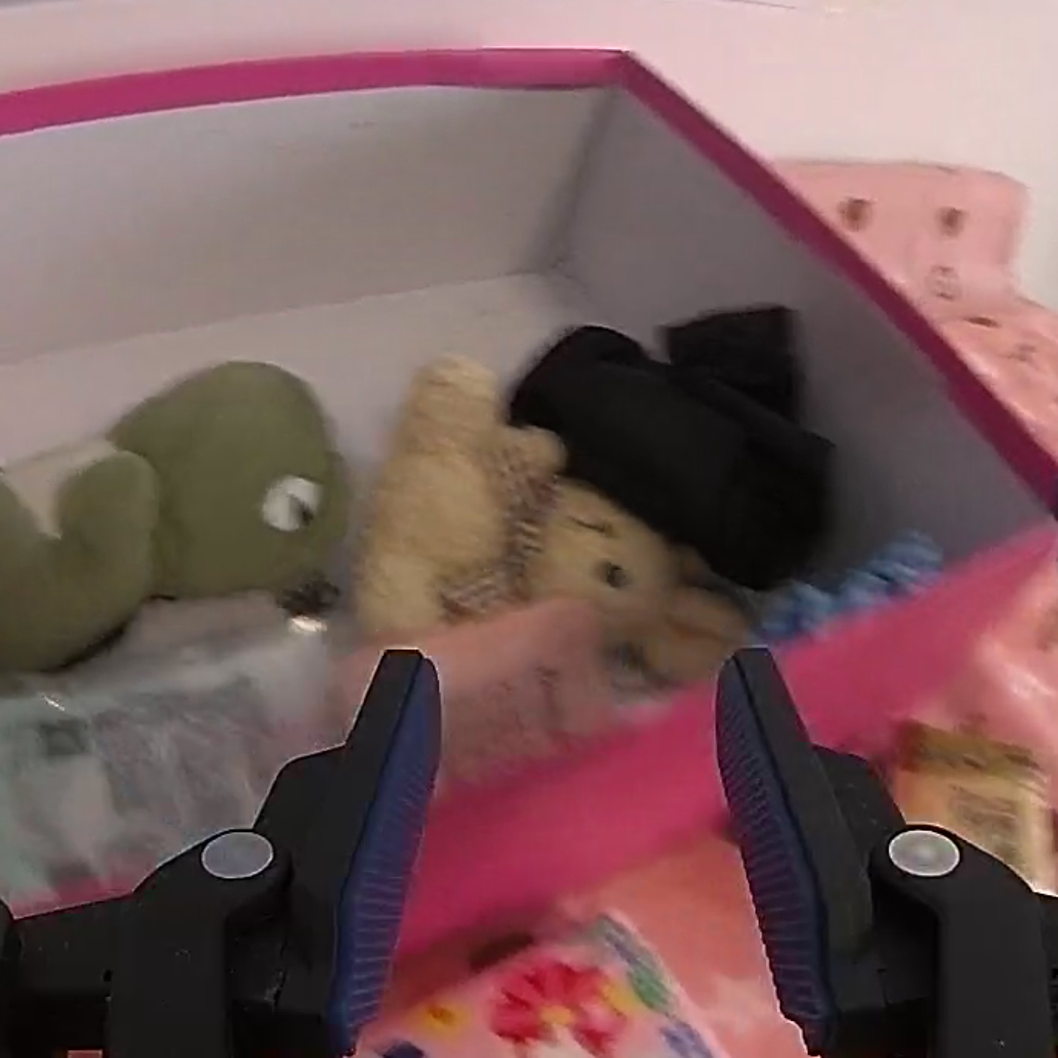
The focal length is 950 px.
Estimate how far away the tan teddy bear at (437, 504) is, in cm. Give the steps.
Physical size ≈ 4.4 cm
Opposite edges: (373, 486), (538, 532)
Size in pixels = √((538 − 373)² + (532 − 486)²) = 171 px
Depth = focal length × physical size / size in pixels = 950 × 4.4 / 171 = 24.4 cm
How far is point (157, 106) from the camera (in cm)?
26.4
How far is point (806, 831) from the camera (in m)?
0.079
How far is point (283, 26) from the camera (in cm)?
30.1
